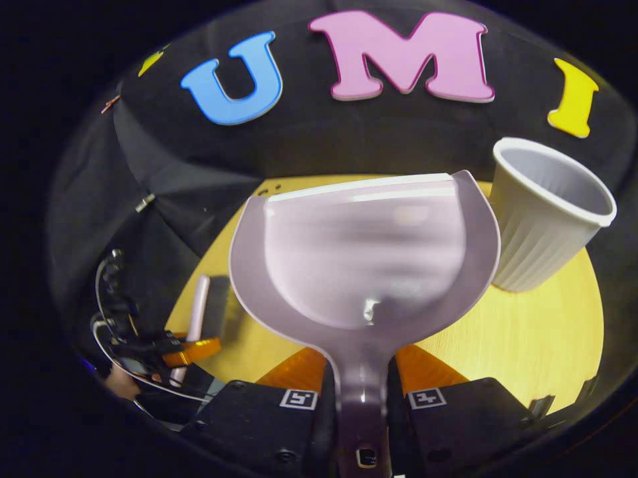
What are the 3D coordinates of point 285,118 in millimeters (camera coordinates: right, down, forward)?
(-98, -332, 439)

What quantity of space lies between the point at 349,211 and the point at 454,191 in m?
0.090

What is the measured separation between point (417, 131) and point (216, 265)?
23.75 inches

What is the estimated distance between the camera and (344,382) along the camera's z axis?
0.279 ft

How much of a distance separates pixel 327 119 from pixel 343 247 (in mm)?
405

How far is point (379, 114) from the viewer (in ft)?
1.196

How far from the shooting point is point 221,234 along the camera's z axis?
59.8 centimetres

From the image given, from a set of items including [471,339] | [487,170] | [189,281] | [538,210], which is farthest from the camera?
[189,281]

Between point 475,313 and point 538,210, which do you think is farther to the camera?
point 475,313

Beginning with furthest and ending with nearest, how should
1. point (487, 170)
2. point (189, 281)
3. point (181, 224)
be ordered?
point (181, 224) → point (189, 281) → point (487, 170)

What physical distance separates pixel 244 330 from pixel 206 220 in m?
0.529

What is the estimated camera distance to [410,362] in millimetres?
88

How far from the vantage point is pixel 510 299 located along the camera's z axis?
0.738ft

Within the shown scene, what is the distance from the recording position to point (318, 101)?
1.226ft

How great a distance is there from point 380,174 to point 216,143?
530mm

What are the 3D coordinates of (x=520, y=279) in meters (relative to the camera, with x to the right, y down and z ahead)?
(0.289, 0.067, 0.198)

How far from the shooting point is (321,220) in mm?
177

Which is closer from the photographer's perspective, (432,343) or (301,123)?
(432,343)

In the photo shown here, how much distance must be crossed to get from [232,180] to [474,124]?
75.5cm

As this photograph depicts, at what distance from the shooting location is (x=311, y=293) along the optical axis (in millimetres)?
162

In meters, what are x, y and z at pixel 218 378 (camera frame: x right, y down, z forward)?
(-0.217, 0.300, 0.296)

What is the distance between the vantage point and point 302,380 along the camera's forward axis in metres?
0.082

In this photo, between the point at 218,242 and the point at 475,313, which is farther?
the point at 218,242
